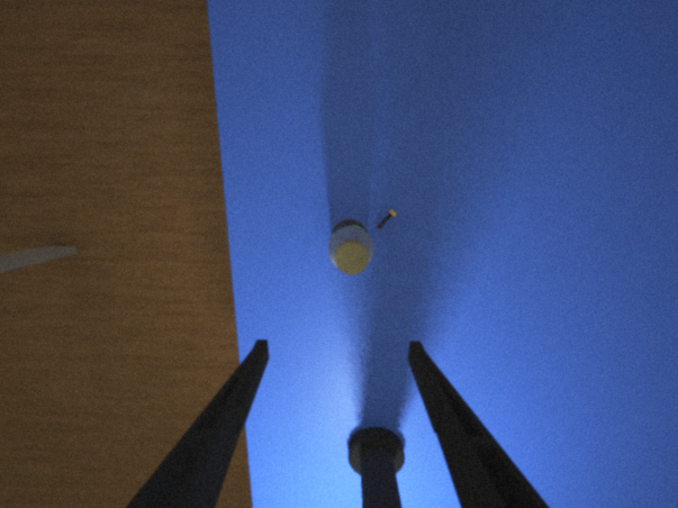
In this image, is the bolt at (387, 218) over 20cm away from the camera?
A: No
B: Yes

B: Yes

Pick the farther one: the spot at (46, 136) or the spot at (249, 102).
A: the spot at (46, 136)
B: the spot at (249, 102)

A: the spot at (46, 136)

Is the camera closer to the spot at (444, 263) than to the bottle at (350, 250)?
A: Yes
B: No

B: No

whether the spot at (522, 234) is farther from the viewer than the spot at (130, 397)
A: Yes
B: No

B: No

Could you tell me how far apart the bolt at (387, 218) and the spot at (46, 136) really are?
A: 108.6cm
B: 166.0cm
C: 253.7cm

B: 166.0cm

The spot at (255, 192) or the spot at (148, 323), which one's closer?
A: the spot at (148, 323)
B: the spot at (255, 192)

B: the spot at (255, 192)

